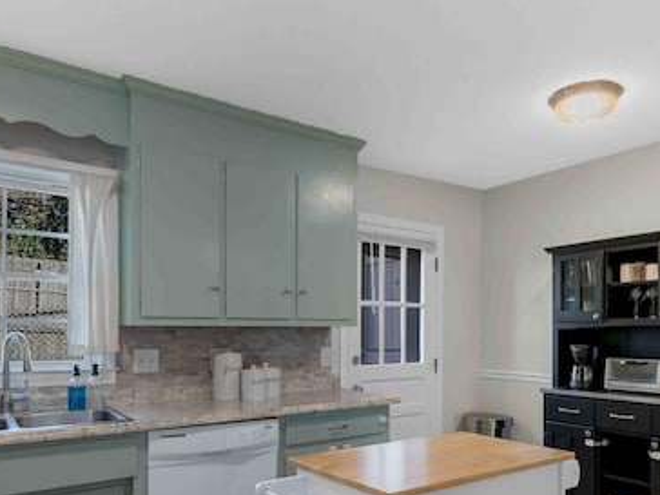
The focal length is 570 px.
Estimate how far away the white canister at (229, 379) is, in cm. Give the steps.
Opposite edges: (227, 350), (227, 401)
True span ≈ 28.3 cm
Span in the image = 401 − 350 = 51 px
Depth = focal length × true span ÷ span in the image = 570 × 28.3 ÷ 51 = 316.3 cm
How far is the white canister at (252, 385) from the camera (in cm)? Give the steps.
Opposite edges: (254, 364), (254, 402)
True span ≈ 20.8 cm
Span in the image = 402 − 364 = 38 px
Depth = focal length × true span ÷ span in the image = 570 × 20.8 ÷ 38 = 312.0 cm
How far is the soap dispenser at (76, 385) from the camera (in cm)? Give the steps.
Opposite edges: (76, 364), (76, 411)
True span ≈ 22.7 cm
Span in the image = 411 − 364 = 47 px
Depth = focal length × true span ÷ span in the image = 570 × 22.7 ÷ 47 = 275.3 cm
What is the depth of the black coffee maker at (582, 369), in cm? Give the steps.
Opposite edges: (583, 343), (582, 389)
True span ≈ 29.4 cm
Span in the image = √((583 − 582)² + (389 − 343)²) = 46 px
Depth = focal length × true span ÷ span in the image = 570 × 29.4 ÷ 46 = 364.3 cm
